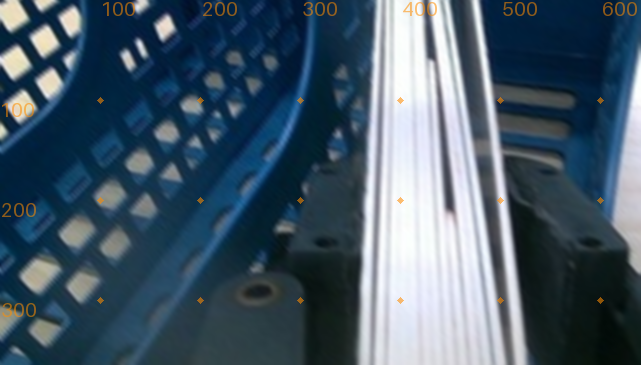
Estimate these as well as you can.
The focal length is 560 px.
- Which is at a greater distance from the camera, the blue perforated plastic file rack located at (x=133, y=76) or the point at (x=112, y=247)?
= point at (x=112, y=247)
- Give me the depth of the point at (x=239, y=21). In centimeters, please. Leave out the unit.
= 26.9
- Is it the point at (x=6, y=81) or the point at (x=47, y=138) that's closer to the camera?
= point at (x=47, y=138)
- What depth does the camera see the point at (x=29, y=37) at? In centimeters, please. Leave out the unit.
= 26.4
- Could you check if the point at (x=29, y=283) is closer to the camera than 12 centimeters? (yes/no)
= no
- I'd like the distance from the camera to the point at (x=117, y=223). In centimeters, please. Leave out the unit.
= 22.1
